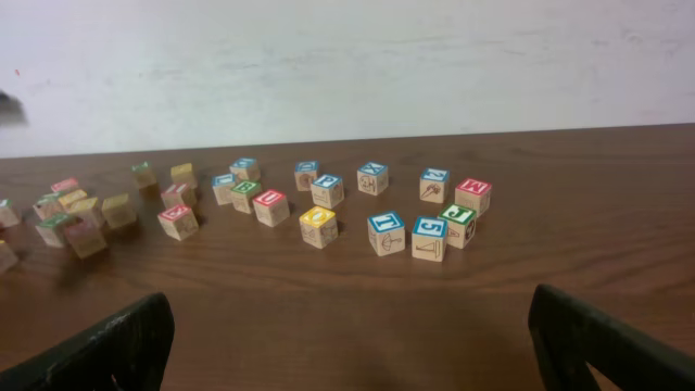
The red-faced cube @ (272, 206) sits 0.41 m from the camera.
The width of the red-faced cube @ (272, 206) is 0.04 m.
